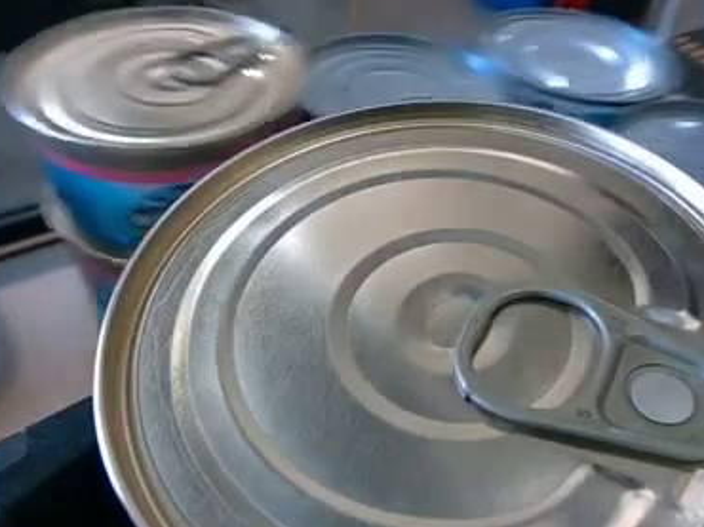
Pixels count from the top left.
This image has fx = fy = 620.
toward the shiny round tin at column 145, row 88, the camera-relative depth direction for the silver-lidded tin at column 457, row 396: farther
To align with the gripper, the silver pull-tab lid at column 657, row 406 must be shifted in the image frame to the left.
To place the shiny round tin at column 145, row 88 at the silver pull-tab lid, the robot would have to move it horizontally to the right in the image.
